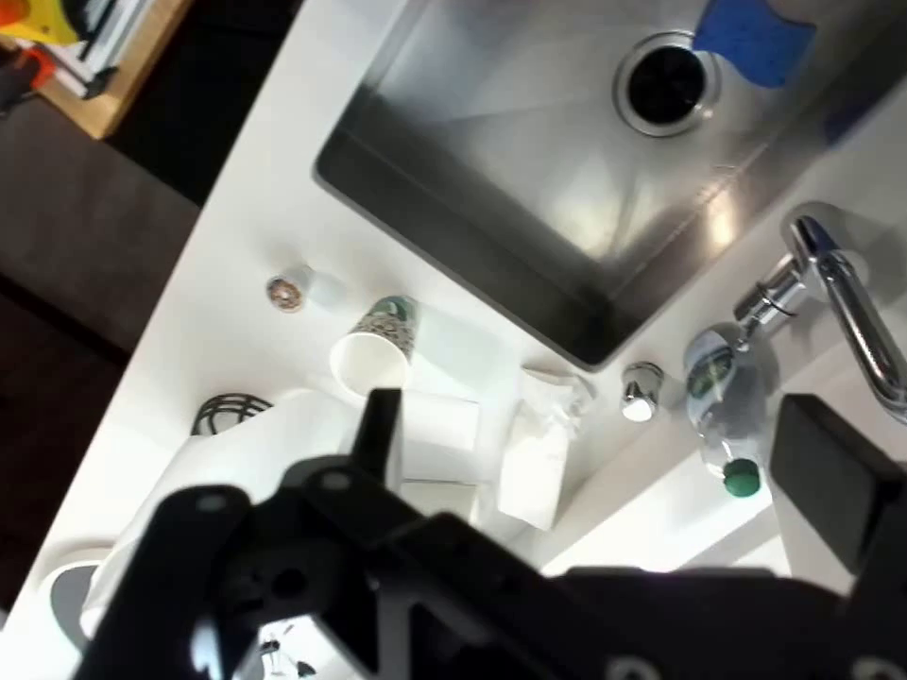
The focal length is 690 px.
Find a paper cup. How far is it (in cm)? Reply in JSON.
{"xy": [370, 352], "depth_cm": 78.0}
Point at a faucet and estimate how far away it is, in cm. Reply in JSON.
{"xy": [765, 305], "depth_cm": 68.8}
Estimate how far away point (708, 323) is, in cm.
78.4
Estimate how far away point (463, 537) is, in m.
0.093
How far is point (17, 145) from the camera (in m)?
1.823
